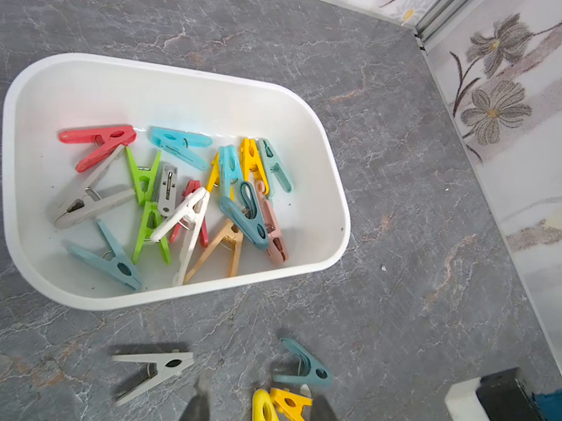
Input: In this photo, is the teal clothespin seen at (316, 376) on the left or the right side of the gripper?
1. right 2. left
Output: 1
Input: How do I get the green clothespin seen at (151, 220) to the location of the teal clothespin seen at (316, 376)? Answer in camera directions: left/right, up/down, forward/back.
1. left by 13.5 centimeters, up by 12.4 centimeters and forward by 1.4 centimeters 2. right by 13.5 centimeters, down by 12.4 centimeters and forward by 1.4 centimeters 3. right by 13.5 centimeters, up by 12.4 centimeters and forward by 1.4 centimeters 4. left by 13.5 centimeters, down by 12.4 centimeters and forward by 1.4 centimeters
Output: 2
Input: From the camera's view, to reach the teal clothespin seen at (316, 376), which way must the white clothespin seen at (174, 362) travel horizontally?
1. left 2. right
Output: 2
